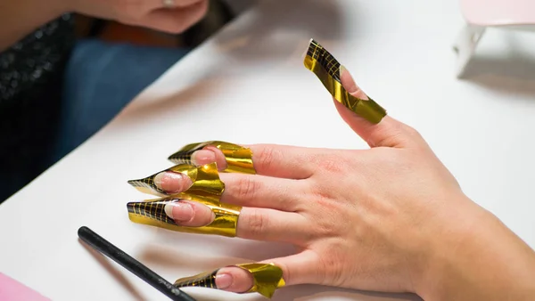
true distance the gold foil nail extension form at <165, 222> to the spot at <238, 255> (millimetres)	40
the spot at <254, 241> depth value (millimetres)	396
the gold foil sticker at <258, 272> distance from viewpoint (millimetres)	366
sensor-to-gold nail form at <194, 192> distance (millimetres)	387
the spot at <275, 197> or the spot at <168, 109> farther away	spot at <168, 109>
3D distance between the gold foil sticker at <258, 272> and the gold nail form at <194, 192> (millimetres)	53
